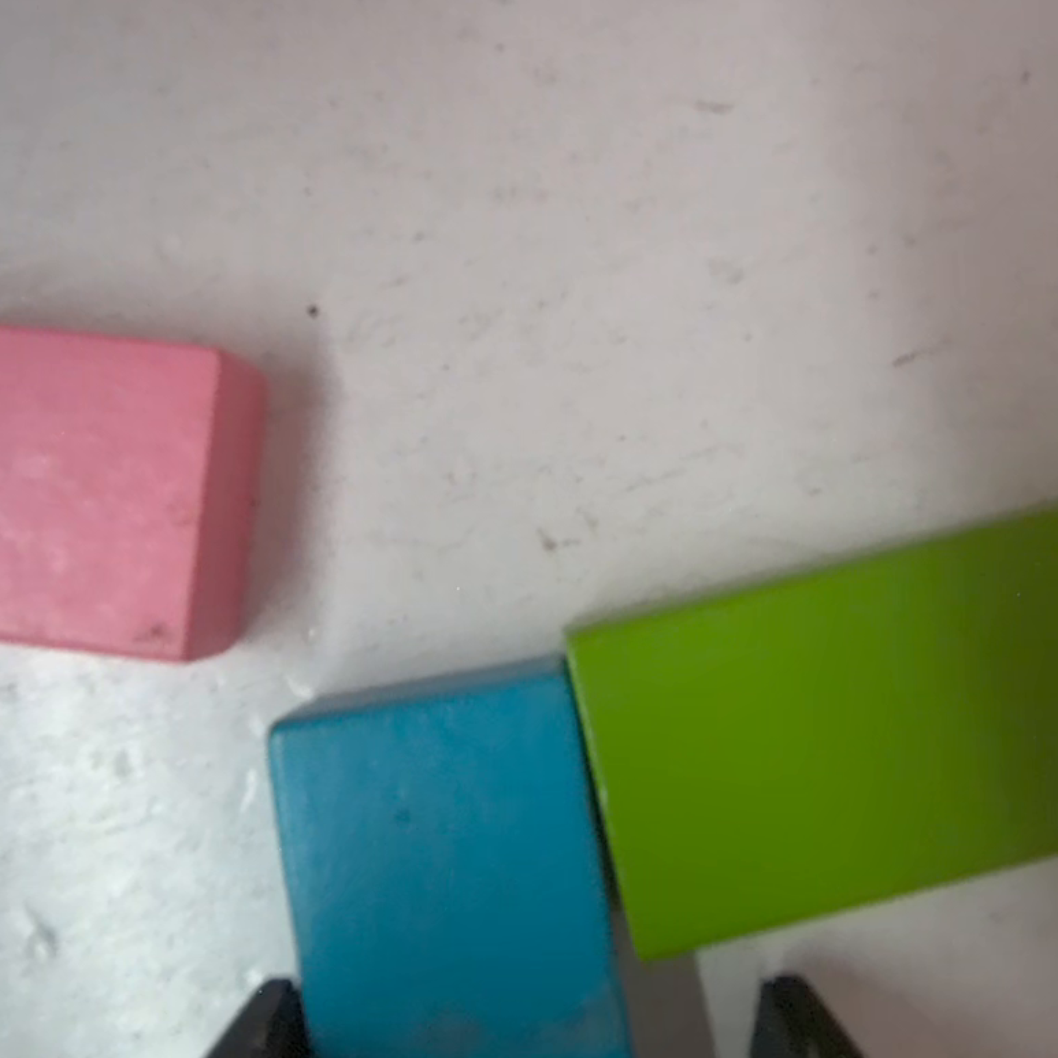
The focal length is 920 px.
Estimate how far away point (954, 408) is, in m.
0.100
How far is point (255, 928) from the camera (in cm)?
9.9
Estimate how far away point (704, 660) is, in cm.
8.5
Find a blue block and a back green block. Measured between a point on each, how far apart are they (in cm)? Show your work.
Blue block: pixel (435, 810), depth ~ 8.4 cm
Back green block: pixel (928, 715), depth ~ 8.5 cm
Offset across the image ~ 4.6 cm
Depth offset = 8.5 - 8.4 = 0.1 cm
Distance = sqrt(offset across the image**2 + depth offset**2) = sqrt(4.6**2 + 0.1**2) = 4.6 cm
